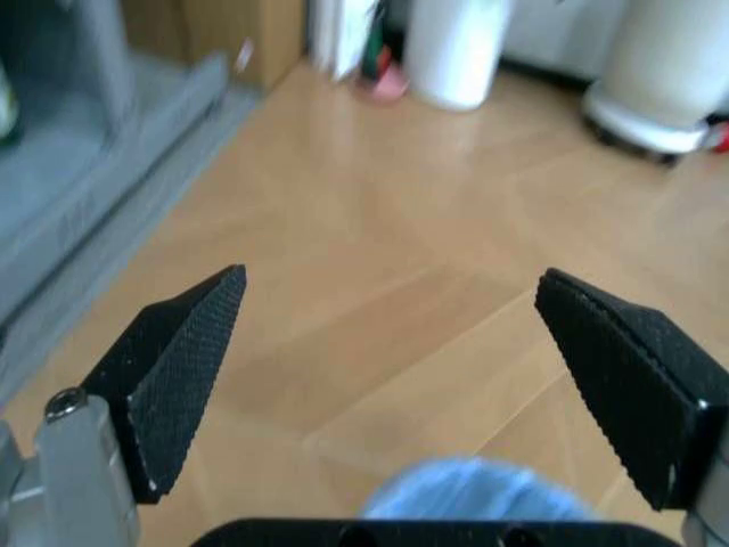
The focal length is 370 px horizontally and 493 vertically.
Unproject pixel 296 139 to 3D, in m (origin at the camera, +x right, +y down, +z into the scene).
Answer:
(-0.190, -0.295, 1.069)

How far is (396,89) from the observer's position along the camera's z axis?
4.449ft

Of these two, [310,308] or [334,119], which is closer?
[310,308]

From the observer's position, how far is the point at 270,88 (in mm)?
1227

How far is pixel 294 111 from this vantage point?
3.848ft

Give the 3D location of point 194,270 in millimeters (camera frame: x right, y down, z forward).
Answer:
(-324, -7, 709)

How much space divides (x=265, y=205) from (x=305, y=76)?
64.1cm

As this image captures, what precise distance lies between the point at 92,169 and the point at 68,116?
15.8cm

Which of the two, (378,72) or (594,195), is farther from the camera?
(378,72)

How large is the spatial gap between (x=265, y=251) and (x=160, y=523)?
41.7cm

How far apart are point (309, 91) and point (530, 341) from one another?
37.25 inches

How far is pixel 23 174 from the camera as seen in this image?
0.633m

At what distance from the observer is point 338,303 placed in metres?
0.714

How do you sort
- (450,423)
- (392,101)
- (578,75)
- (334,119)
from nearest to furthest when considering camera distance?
(450,423), (334,119), (392,101), (578,75)

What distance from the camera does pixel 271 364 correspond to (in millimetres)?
615

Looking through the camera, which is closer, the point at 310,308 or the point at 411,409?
the point at 411,409

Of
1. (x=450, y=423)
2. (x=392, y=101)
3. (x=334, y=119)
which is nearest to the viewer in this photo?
(x=450, y=423)

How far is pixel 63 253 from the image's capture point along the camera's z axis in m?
0.605

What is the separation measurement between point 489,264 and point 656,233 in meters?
0.604

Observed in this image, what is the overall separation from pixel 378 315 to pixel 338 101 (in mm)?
753

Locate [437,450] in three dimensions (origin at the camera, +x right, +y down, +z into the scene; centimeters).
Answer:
(11.7, 20.3, 56.9)

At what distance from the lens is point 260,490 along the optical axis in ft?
1.637

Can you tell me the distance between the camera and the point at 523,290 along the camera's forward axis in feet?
2.688
